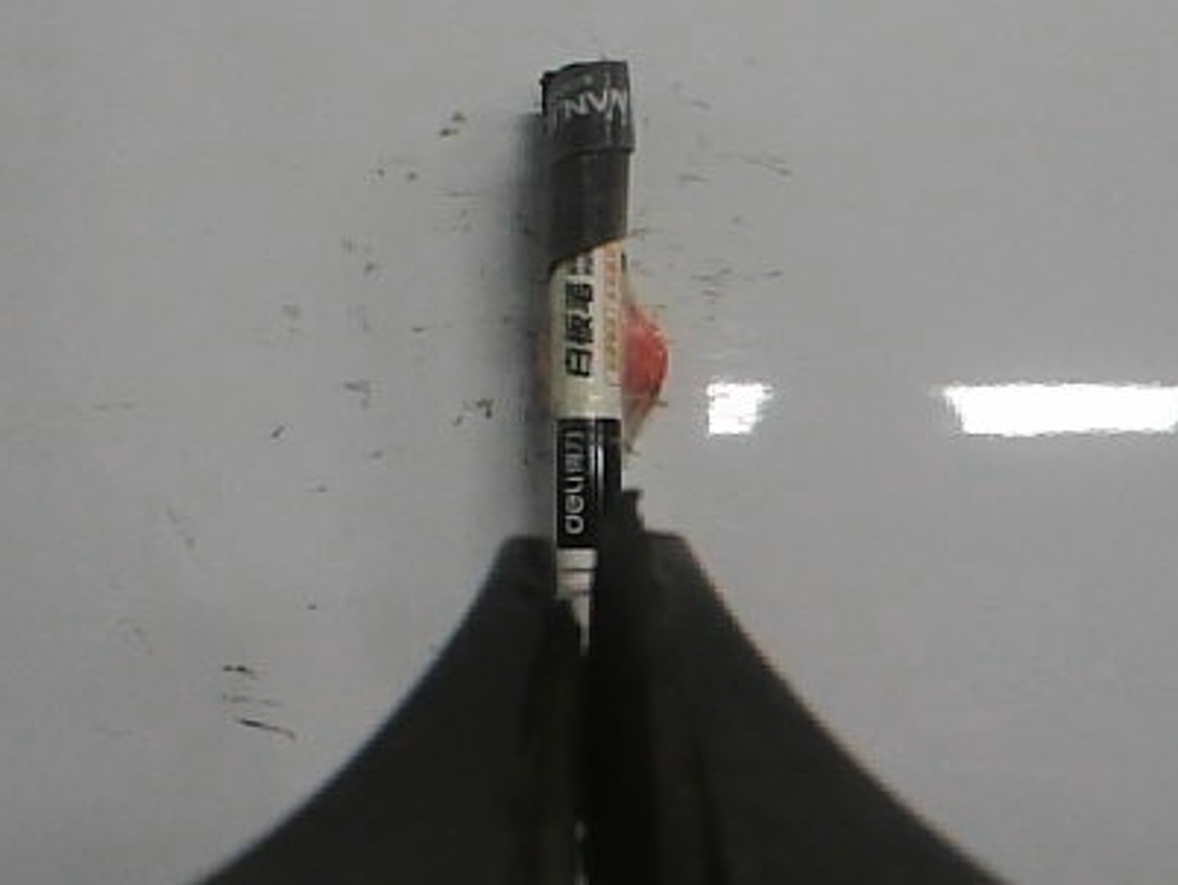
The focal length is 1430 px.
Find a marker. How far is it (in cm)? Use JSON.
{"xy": [587, 95], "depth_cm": 26.6}
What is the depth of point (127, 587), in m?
0.337
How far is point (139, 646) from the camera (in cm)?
33.6
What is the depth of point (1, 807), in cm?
33.6
